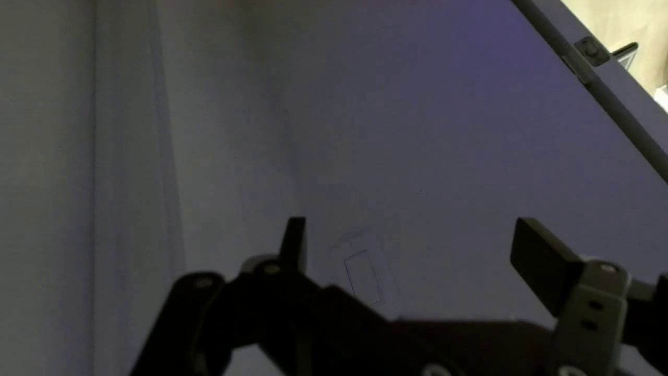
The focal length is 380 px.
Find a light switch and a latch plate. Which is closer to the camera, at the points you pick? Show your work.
Light switch: at (363, 277), depth ≈ 47.5 cm
Latch plate: at (592, 51), depth ≈ 60.2 cm
Comparison: 47.5 < 60.2
Closer: light switch
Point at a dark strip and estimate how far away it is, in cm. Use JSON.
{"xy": [626, 119], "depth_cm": 56.4}
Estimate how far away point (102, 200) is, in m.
0.355
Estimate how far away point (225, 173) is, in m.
0.418
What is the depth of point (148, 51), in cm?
42.2
